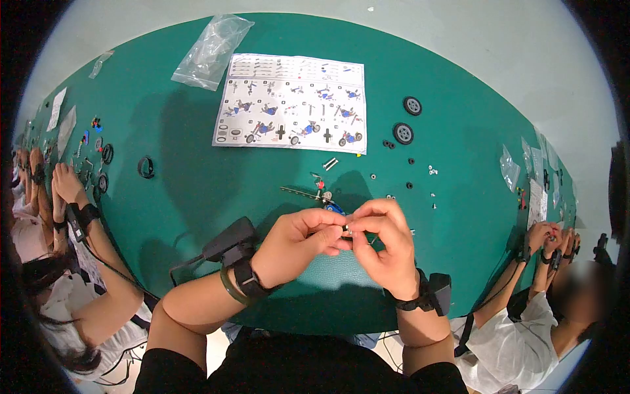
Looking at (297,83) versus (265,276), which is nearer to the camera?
(265,276)

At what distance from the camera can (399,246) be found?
199 mm

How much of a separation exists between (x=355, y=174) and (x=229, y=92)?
23.7cm

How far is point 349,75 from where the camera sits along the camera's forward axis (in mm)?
299

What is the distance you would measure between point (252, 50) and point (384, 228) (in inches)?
14.04

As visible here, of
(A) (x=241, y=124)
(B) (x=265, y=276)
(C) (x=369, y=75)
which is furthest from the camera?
(C) (x=369, y=75)

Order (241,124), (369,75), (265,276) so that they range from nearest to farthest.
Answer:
(265,276)
(241,124)
(369,75)

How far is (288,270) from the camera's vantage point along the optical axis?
7.98 inches

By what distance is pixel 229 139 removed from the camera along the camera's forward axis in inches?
10.51

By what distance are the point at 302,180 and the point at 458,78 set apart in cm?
43.3

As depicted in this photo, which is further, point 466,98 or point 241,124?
point 466,98

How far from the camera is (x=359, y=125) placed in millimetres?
296

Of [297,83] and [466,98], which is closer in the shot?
[297,83]

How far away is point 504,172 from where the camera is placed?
12.99 inches

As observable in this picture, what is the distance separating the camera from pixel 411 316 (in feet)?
0.767

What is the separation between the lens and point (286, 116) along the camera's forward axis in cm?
28.5

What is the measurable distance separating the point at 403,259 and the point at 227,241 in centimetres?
20.0

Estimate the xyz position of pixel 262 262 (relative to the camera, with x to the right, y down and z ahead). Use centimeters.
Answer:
(-5.8, 7.5, 20.2)

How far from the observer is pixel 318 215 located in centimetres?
22.9

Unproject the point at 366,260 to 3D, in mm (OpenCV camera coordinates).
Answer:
(58, 79, 220)

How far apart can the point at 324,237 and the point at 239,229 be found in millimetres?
98

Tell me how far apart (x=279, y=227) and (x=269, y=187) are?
81 mm

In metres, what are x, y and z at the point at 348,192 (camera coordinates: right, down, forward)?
(0.045, 0.001, 0.292)
